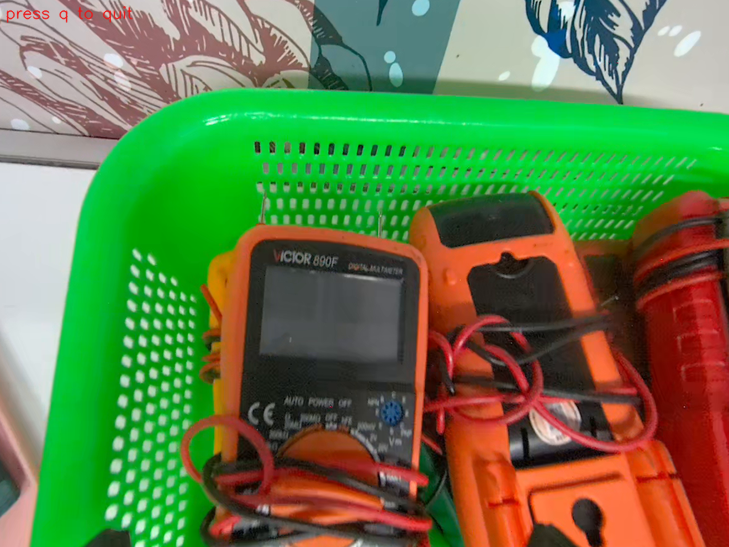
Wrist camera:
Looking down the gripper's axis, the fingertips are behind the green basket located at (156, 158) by 12 centimetres.
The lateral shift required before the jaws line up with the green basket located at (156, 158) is 7 centimetres to the left.
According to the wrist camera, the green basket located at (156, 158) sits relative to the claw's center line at 6 centimetres up.
